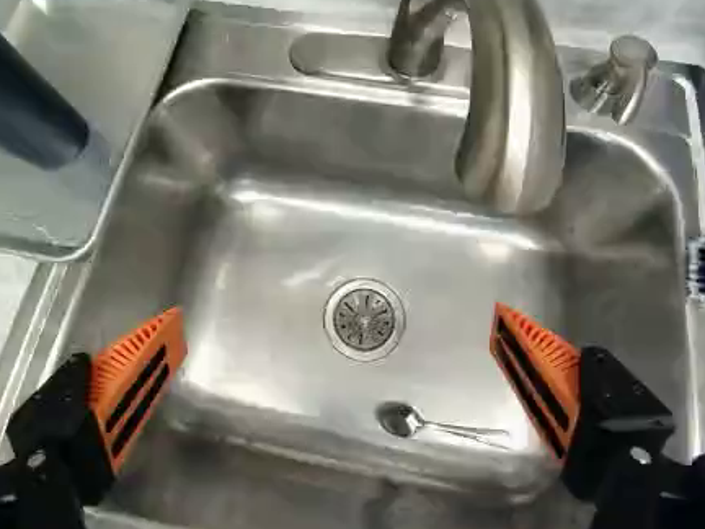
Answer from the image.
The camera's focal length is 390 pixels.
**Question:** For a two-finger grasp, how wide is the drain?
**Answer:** 4 in

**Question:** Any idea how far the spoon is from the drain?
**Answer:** 5 in

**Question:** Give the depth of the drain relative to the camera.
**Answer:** 22 in

